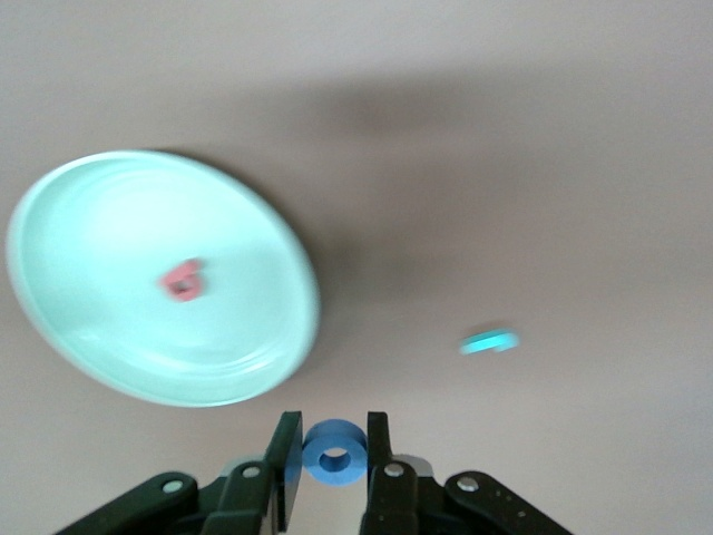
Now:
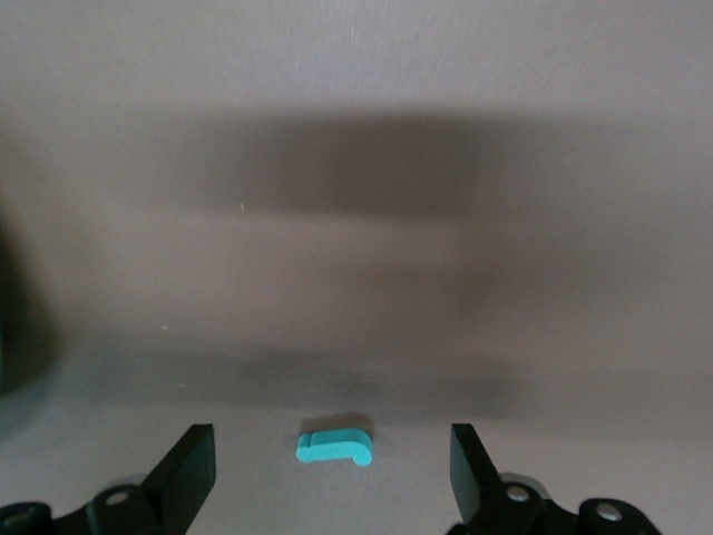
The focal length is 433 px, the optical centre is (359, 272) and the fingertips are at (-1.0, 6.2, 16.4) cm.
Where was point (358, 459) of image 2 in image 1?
[504, 345]
